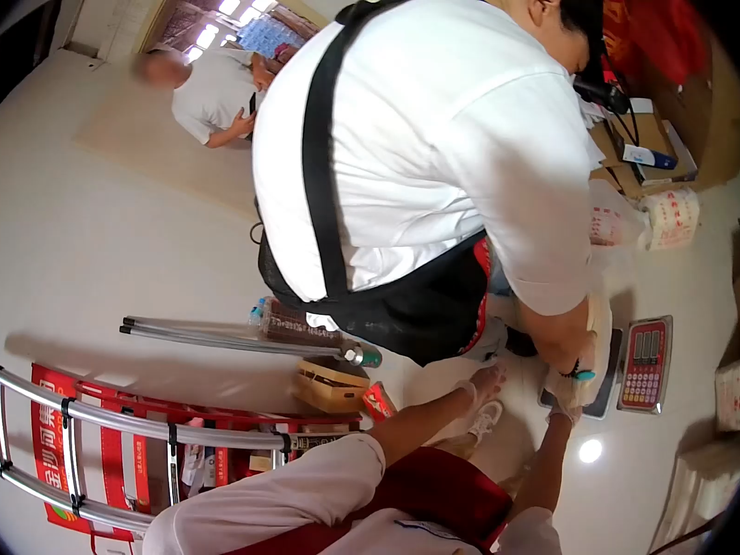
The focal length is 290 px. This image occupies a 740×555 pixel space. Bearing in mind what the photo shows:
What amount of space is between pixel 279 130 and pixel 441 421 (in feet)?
1.459

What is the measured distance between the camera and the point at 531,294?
0.244 meters

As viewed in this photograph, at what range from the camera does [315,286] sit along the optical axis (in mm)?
379

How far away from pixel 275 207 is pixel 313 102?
0.136m

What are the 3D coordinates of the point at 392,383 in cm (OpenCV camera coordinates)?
(12.5, 56.2, 144.1)

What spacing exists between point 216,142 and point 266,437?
141.6 cm

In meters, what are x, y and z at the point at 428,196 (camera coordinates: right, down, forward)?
(0.053, -0.072, 0.244)

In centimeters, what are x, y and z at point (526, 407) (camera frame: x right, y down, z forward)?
(63.7, 51.7, 93.7)

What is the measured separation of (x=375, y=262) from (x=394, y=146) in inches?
7.24

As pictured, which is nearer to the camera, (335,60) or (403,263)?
(335,60)

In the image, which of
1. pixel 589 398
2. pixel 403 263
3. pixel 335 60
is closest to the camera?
pixel 335 60

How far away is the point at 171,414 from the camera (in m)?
0.944

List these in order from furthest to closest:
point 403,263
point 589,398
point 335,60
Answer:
point 589,398 → point 403,263 → point 335,60

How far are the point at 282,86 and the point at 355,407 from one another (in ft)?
5.007

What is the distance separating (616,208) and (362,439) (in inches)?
36.61

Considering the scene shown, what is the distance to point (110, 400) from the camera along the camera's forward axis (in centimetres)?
69.6

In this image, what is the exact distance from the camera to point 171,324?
121.2 centimetres

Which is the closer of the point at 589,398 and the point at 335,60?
the point at 335,60

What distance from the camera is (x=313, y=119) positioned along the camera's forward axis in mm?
197

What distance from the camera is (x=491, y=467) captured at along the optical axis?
0.824m

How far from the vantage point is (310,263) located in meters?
0.342

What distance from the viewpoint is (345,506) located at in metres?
0.186
